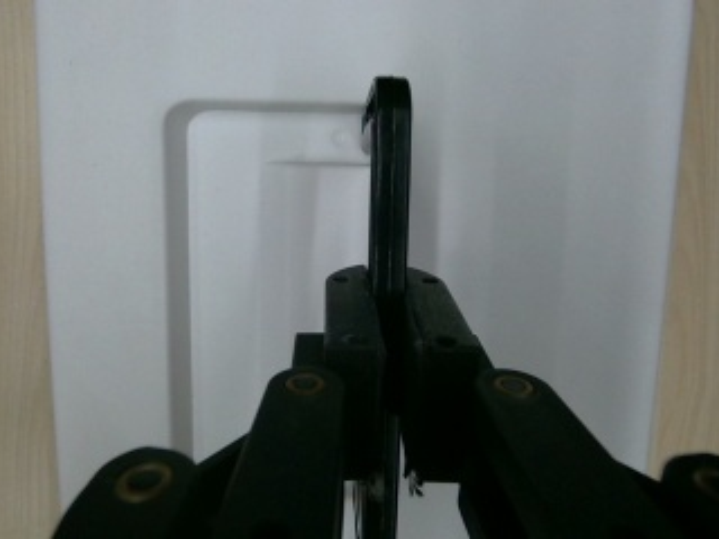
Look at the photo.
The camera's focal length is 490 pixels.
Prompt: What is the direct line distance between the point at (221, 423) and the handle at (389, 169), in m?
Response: 0.257m

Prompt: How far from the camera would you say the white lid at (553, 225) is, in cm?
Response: 33.2cm

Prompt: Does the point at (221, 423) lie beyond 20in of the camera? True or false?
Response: false

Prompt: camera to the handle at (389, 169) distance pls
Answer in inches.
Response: 3.7in

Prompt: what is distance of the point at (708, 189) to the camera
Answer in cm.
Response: 35.6cm

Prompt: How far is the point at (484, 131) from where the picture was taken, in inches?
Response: 12.5in

